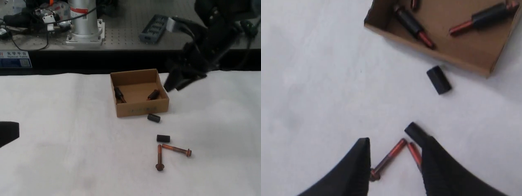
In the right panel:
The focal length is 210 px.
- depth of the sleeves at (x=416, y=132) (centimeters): 25.2
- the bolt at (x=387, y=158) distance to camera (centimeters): 26.5
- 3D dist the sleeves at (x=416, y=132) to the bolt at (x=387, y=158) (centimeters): 5.1
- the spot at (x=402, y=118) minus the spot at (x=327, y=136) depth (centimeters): -4.7
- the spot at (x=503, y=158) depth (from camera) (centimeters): 23.3
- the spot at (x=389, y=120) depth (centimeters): 28.3
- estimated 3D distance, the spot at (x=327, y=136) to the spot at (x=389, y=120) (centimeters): 10.8
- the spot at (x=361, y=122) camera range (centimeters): 30.0
